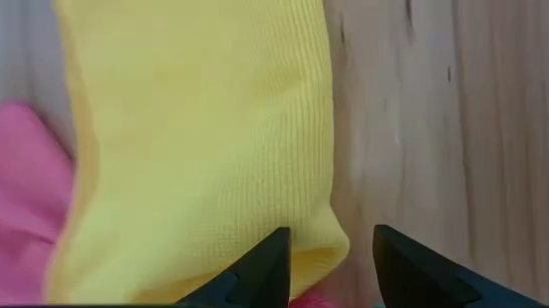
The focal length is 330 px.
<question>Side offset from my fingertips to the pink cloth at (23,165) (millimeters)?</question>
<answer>166 mm left.</answer>
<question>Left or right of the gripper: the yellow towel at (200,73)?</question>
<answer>Looks like left.</answer>
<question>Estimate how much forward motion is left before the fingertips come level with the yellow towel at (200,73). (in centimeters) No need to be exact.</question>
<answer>Estimated 6 cm.</answer>
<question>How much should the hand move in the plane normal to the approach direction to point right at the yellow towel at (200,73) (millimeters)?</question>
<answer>Shift 55 mm left and 52 mm up.</answer>
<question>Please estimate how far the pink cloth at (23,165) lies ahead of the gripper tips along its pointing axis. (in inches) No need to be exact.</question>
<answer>Something like 3 in.</answer>
